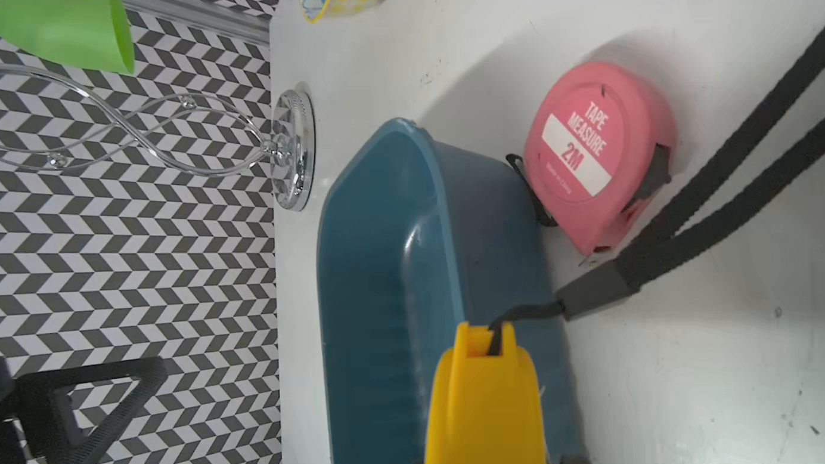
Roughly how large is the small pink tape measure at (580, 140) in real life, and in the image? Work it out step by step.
Actual size ≈ 5.7 cm
Edge pixels: (540, 108), (652, 197)
Apparent size = √((652 - 540)² + (197 - 108)²) = 143 px
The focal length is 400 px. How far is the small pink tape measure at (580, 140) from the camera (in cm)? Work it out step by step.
Distance = focal length · actual size / apparent size = 400 · 5.7 / 143 = 15.9 cm
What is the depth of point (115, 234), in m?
0.56
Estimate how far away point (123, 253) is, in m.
0.57
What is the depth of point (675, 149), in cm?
14.3
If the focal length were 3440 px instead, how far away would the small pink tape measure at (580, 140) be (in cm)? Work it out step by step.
Distance = focal length · actual size / apparent size = 3440 · 5.7 / 143 = 137.1 cm
